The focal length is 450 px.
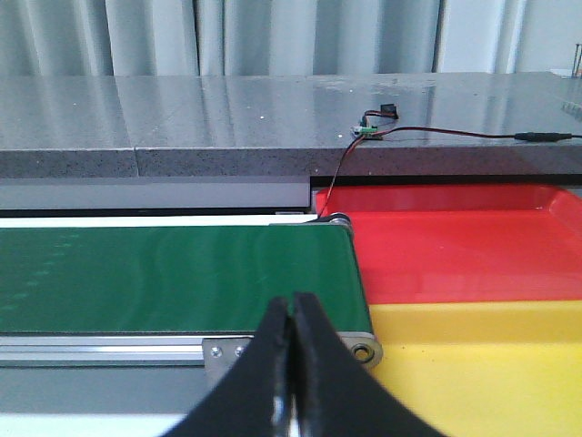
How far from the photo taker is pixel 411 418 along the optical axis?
2.52 inches

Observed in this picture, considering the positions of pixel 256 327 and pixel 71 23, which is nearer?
pixel 256 327

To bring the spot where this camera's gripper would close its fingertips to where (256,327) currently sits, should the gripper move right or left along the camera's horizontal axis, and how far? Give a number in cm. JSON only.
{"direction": "left", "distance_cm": 2.4}

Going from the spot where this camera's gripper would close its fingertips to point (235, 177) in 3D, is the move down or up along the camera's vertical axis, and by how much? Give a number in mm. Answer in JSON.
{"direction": "up", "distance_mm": 72}

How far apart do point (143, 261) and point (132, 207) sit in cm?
26.5

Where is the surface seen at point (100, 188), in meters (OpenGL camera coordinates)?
(-0.249, 0.025, -0.598)

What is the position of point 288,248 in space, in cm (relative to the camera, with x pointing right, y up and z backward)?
(0.1, -3.5, -38.6)

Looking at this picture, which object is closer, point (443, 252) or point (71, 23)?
point (443, 252)

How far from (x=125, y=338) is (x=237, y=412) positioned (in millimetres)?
252

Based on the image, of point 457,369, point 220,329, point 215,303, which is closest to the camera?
point 220,329

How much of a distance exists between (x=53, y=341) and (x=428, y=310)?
0.28 metres

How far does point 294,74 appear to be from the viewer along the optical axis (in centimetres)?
110.3

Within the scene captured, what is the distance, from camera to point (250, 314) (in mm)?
307

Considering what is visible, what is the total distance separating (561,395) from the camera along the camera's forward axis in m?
0.32

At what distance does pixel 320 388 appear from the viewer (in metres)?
0.07

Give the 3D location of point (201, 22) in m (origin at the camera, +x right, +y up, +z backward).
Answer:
(-0.205, 0.439, -1.067)

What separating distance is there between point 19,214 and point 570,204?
0.72 metres

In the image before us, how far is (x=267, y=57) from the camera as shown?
1.10 m

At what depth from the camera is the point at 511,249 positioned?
50.6 cm

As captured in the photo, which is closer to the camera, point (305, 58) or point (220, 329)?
point (220, 329)

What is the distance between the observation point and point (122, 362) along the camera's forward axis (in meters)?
0.30

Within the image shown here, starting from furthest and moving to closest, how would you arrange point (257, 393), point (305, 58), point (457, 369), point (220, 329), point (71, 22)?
point (71, 22) > point (305, 58) > point (457, 369) > point (220, 329) > point (257, 393)

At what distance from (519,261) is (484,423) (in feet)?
0.77

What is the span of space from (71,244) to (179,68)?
2.674ft

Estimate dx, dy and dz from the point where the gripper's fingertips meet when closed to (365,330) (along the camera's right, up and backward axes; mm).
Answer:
(46, -47, -171)

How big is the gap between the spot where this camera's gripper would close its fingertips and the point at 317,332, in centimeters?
2.6

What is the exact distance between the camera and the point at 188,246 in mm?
392
